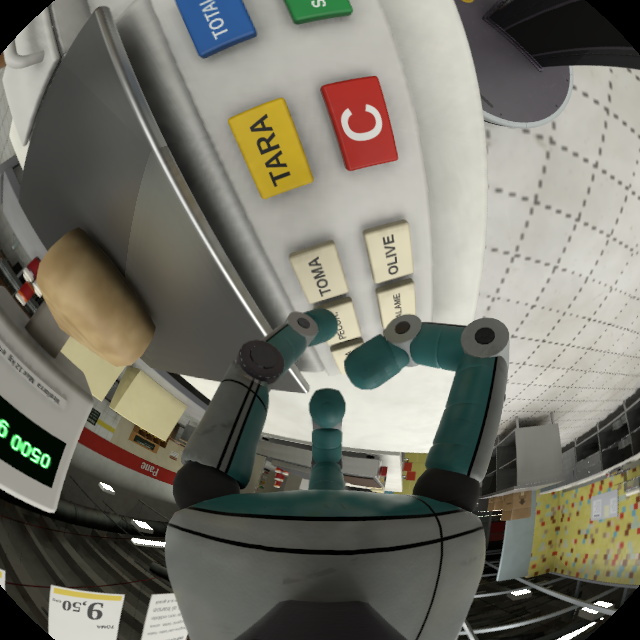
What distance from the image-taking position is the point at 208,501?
1.41 inches

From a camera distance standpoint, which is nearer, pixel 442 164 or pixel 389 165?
pixel 389 165

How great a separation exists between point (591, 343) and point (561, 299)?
0.744 m

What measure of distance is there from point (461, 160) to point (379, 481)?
1.041 m

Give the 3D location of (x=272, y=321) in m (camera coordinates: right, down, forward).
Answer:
(-0.039, 0.001, 0.204)

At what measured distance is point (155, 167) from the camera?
89 millimetres

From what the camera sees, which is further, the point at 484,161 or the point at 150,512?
the point at 150,512

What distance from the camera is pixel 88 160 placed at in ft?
0.276

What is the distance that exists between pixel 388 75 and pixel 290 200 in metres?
0.093

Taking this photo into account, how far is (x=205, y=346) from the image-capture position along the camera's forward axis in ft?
0.701

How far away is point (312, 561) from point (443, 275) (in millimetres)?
237

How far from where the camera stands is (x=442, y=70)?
0.089m

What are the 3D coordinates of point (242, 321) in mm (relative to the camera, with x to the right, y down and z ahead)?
(-53, 1, 167)

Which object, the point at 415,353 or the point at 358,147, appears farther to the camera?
the point at 358,147

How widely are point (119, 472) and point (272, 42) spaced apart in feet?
40.160

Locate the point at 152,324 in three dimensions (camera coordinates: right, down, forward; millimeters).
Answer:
(-151, 4, 191)

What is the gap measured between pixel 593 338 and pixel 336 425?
2304mm

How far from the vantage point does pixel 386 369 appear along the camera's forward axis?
0.079 metres

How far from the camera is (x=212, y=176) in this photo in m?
0.117

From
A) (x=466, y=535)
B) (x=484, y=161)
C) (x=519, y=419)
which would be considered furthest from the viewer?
(x=519, y=419)

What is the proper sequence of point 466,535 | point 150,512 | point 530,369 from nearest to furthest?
1. point 466,535
2. point 530,369
3. point 150,512

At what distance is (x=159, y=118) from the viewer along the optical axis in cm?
8.8

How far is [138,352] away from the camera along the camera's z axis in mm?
173
